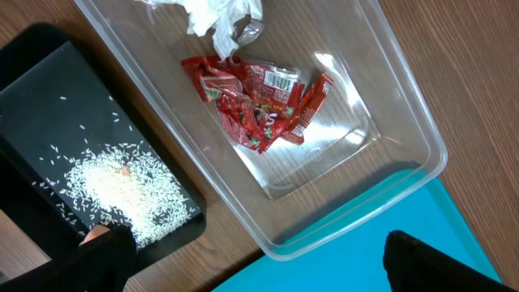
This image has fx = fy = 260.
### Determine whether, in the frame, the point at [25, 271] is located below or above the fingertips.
below

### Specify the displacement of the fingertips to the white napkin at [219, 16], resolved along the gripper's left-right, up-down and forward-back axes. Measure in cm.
3.6 cm to the left; 7.3 cm up; 19.2 cm forward

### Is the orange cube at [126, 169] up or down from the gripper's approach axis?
down

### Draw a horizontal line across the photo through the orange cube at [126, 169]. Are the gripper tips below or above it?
below

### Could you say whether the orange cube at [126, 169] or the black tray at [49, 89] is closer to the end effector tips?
the orange cube

